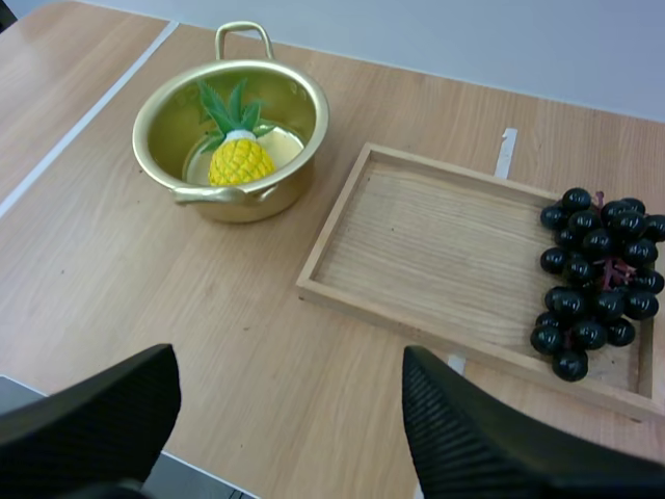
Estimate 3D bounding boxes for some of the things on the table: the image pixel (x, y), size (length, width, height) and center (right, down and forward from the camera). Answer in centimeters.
gold metal pot: [169, 128], [16.5, 16.1, 8.4], [-8.6, -9.8, 36.3] cm

